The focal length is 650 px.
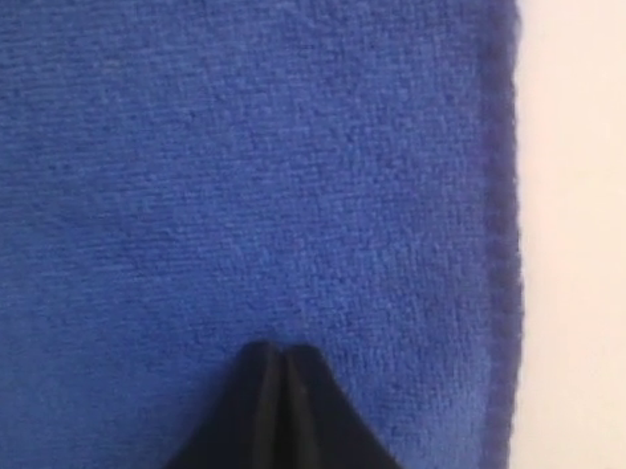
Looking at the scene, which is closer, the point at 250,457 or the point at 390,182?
the point at 250,457

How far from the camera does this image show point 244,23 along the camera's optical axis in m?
0.096

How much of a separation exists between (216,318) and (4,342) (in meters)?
0.036

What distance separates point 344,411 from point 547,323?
4.5cm

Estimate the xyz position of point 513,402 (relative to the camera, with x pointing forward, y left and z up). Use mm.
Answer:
(120, -36, -30)

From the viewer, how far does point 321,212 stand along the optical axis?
0.106 meters

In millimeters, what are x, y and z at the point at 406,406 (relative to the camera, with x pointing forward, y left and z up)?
(118, -16, -30)

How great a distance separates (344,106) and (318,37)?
1.1 cm

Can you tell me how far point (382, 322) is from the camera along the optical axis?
0.369ft

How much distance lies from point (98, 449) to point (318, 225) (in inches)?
2.24

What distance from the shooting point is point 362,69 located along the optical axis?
99mm

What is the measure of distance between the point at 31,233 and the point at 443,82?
6.9cm

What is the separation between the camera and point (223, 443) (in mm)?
83

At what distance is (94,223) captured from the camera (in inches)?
4.07

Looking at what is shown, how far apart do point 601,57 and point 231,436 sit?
0.079m

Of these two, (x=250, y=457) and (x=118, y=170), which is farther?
(x=118, y=170)

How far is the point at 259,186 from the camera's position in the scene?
0.104 m

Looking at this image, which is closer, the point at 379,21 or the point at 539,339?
the point at 379,21

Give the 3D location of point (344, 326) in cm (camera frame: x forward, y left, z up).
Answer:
(11.2, -0.5, -1.6)

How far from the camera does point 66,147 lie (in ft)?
0.326

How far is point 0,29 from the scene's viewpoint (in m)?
0.093
